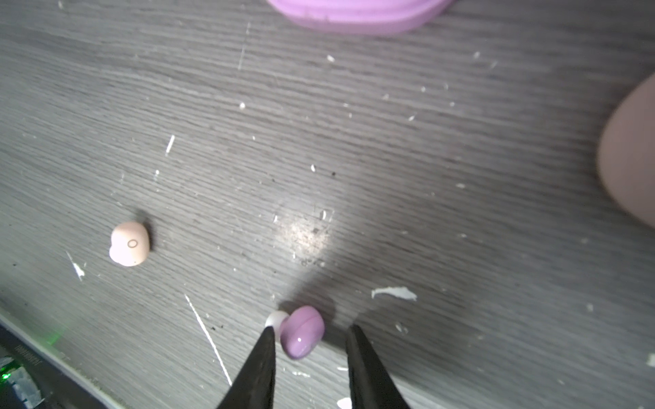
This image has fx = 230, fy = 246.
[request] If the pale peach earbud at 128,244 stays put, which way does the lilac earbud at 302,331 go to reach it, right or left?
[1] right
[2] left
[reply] [2]
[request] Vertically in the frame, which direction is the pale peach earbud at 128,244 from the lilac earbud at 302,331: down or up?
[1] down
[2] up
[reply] [2]
